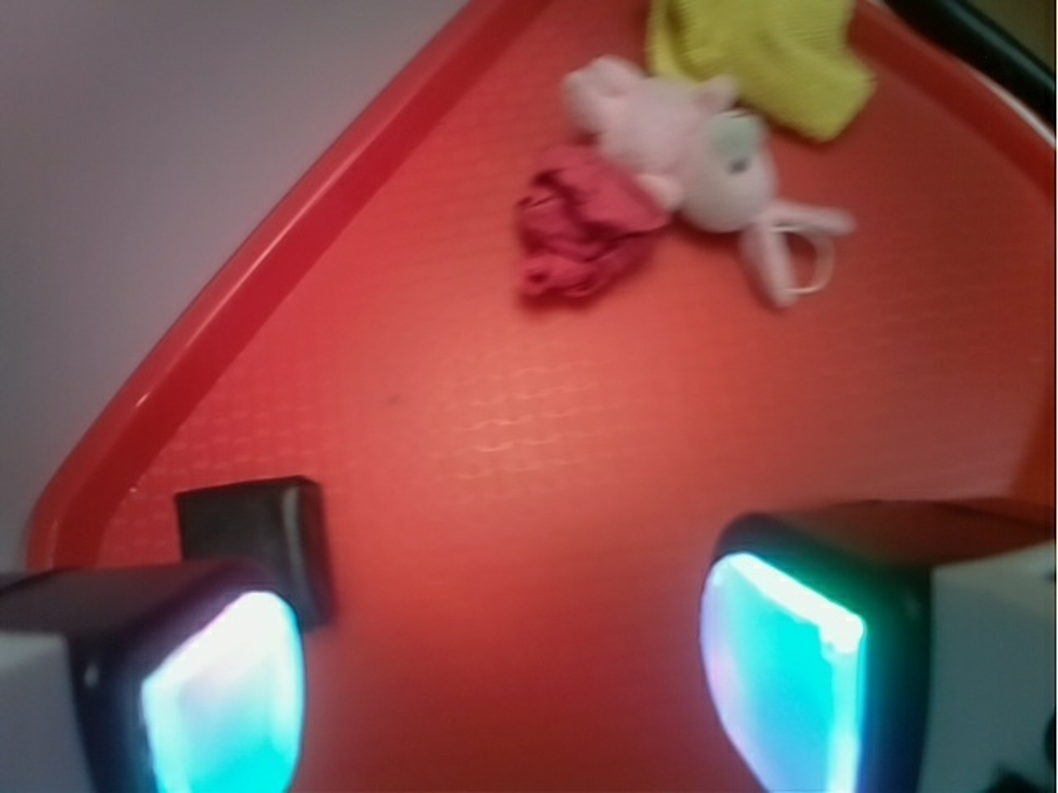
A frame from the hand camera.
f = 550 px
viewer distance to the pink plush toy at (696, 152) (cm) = 17.5
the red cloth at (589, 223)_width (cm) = 4.6
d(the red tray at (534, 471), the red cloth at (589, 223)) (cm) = 8.1
